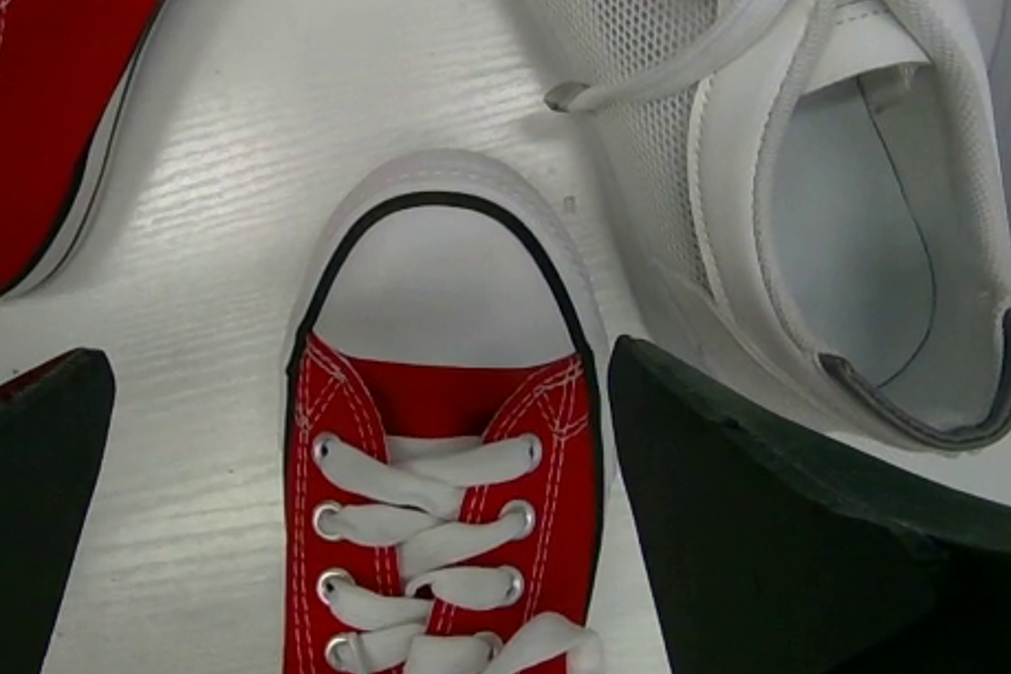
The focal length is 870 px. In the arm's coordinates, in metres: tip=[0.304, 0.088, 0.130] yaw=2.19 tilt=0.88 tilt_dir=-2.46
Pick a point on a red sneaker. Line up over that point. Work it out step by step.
Red sneaker: at (439, 553)
Going straight down, the gripper lands at: (385, 330)
Gap right in the image ≈ 0.012 m
Gap up in the image ≈ -0.052 m
Image right, in the arm's axes = (cos(yaw), sin(yaw)) = (cos(2.19), sin(2.19)) = (-0.580, 0.814)
Image up, in the arm's axes = (-sin(yaw), cos(yaw)) = (-0.814, -0.580)
Move = gap right * image right + gap up * image up = 0.012 * (-0.580, 0.814) + (-0.052) * (-0.814, -0.580) = (0.035, 0.040) m
Goal = tip + move = (0.304, 0.088) + (0.035, 0.040) = (0.339, 0.128) m
Distance to move = sqrt(0.035^2 + 0.040^2) = 0.053 m
Lined up to begin with (within 0.02 m)? 0.053 >= 0.02, so no
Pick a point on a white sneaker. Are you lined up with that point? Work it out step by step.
White sneaker: at (780, 91)
Going straight down, the gripper lands at: (385, 330)
Gap right in the image ≈ 0.083 m
Gap up in the image ≈ 0.050 m
Image right, in the arm's axes = (cos(yaw), sin(yaw)) = (cos(2.19), sin(2.19)) = (-0.580, 0.814)
Image up, in the arm's axes = (-sin(yaw), cos(yaw)) = (-0.814, -0.580)
Move = gap right * image right + gap up * image up = 0.083 * (-0.580, 0.814) + 0.050 * (-0.814, -0.580) = (-0.089, 0.039) m
Goal = tip + move = (0.304, 0.088) + (-0.089, 0.039) = (0.215, 0.127) m
Distance to move = sqrt((-0.089)^2 + 0.039^2) = 0.097 m
Lined up (within 0.02 m)? 0.097 >= 0.02, so no
